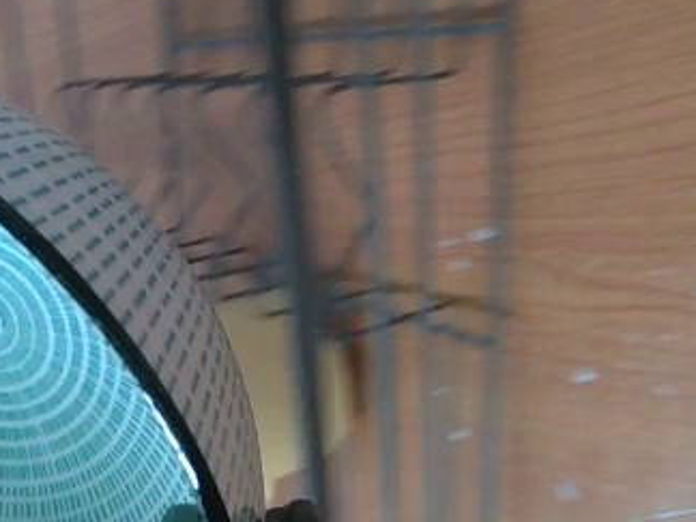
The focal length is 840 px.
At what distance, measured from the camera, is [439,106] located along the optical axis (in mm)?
314

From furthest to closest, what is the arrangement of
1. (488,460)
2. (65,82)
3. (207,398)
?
(65,82)
(488,460)
(207,398)

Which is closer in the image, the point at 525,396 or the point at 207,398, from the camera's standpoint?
the point at 207,398

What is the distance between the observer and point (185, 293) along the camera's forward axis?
0.307ft

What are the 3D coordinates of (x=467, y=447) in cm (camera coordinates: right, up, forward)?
(4.6, -7.4, 34.4)

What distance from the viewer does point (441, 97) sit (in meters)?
0.31

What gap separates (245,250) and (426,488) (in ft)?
0.48

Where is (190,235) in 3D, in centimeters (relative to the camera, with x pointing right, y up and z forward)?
(-8.8, 1.4, 46.3)

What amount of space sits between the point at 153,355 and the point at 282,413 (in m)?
0.28

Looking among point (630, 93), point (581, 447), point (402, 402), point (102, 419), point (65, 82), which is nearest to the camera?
point (102, 419)

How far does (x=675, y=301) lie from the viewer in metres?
0.27

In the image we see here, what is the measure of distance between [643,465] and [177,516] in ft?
0.78

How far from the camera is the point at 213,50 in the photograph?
40.6 centimetres

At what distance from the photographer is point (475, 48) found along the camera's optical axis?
29.6 centimetres

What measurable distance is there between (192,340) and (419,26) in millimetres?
246

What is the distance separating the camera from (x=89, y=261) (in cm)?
7.3

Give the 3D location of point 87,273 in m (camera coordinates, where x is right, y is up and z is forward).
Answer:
(-0.023, -0.001, 0.071)

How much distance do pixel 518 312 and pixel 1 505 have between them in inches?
8.41

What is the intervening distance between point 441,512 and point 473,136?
0.16 m

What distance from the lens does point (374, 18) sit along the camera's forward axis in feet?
1.07

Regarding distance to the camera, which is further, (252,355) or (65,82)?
(65,82)

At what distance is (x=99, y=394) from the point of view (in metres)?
0.13
